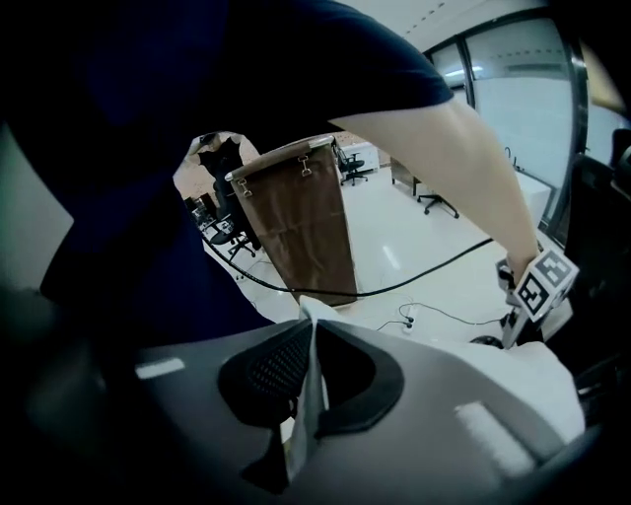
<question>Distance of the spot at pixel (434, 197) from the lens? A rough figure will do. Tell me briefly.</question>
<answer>In this image, the depth of the spot at pixel (434, 197) is roughly 169 cm.</answer>
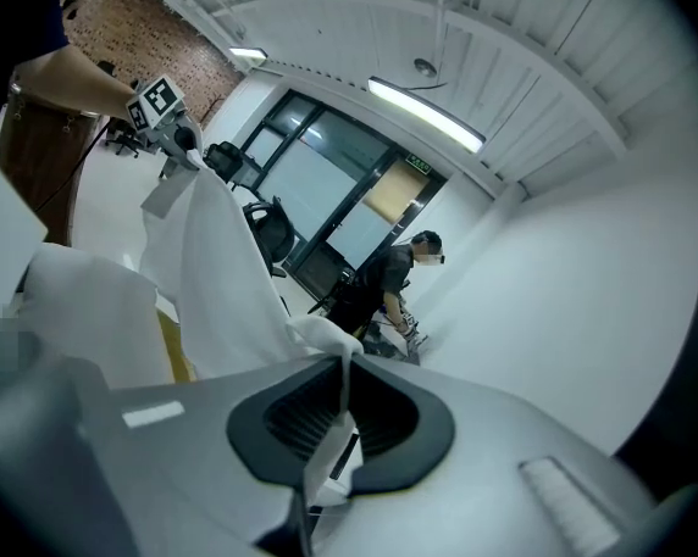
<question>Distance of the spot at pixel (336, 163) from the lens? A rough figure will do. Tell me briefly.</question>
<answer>In this image, the depth of the spot at pixel (336, 163) is roughly 257 cm.</answer>
